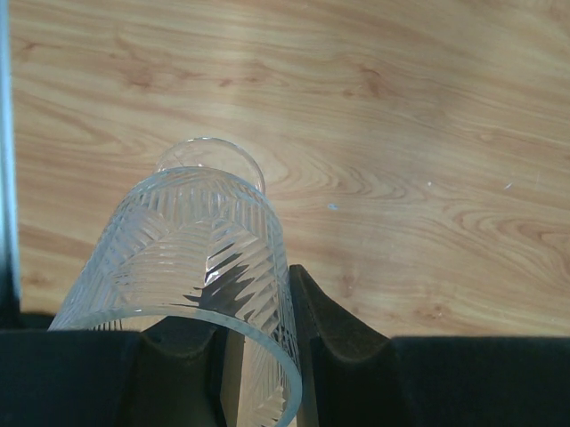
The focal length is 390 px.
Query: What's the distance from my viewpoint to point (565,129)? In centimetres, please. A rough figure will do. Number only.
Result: 31
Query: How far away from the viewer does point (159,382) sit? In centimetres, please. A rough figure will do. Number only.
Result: 4
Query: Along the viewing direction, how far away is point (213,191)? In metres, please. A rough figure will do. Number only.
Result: 0.12
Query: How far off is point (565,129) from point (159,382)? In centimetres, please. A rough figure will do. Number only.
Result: 36
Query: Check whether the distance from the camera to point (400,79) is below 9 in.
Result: no
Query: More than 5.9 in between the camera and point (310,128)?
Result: yes
